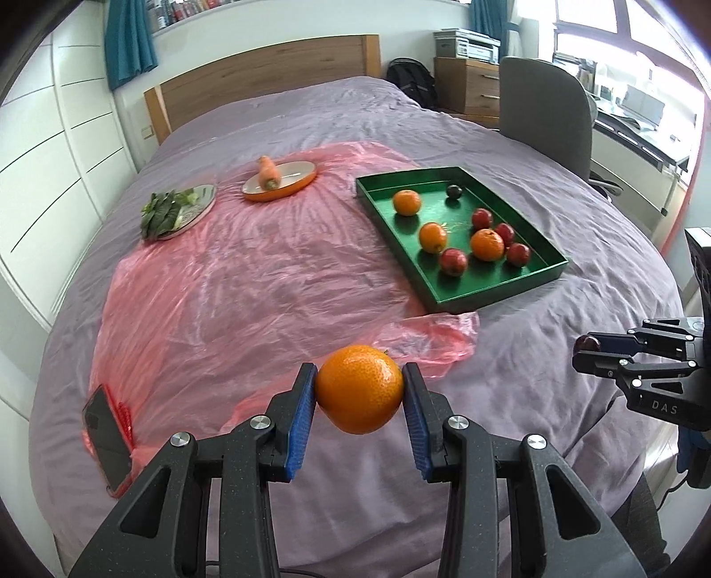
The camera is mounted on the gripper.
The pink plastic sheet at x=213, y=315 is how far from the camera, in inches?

About 12 inches.

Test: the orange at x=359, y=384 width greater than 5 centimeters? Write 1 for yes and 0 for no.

0

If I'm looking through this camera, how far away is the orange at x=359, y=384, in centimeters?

About 10 centimeters.

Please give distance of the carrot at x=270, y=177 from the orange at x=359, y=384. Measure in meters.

About 0.51 meters.

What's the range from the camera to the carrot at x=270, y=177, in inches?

About 19 inches.

